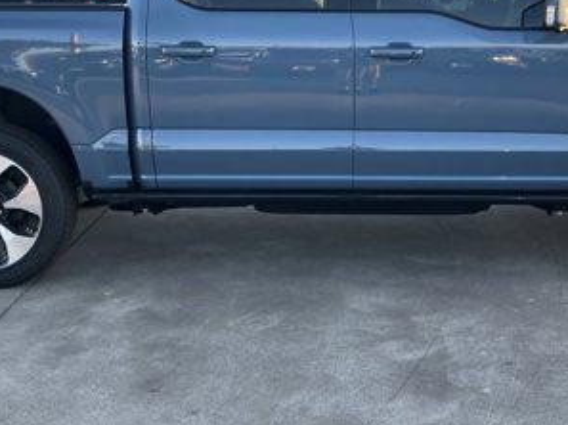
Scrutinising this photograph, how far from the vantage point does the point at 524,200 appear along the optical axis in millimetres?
4766

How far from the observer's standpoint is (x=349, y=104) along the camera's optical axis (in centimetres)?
467

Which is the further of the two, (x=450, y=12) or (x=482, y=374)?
(x=450, y=12)

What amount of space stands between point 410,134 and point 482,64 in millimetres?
489

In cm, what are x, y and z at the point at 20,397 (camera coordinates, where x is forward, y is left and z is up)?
(380, 99, -69)

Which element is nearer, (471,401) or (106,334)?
(471,401)

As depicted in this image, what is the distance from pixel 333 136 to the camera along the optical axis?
186 inches

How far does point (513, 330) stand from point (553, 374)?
0.46 m

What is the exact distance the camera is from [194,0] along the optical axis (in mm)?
4719

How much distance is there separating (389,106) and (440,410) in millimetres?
1644

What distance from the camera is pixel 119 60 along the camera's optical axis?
15.4ft

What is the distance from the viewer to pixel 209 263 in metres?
5.40

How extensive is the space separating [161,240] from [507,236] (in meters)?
2.07

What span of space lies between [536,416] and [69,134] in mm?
2626

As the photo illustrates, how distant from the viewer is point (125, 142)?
4.81 m

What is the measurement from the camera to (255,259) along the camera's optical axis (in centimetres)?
544

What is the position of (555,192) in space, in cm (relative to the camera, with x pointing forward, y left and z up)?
(476, -134, 10)

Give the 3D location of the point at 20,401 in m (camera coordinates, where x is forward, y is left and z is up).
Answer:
(3.77, 0.99, -0.70)

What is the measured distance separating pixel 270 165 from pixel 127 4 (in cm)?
106

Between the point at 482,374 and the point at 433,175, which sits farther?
the point at 433,175

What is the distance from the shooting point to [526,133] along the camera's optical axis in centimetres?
467
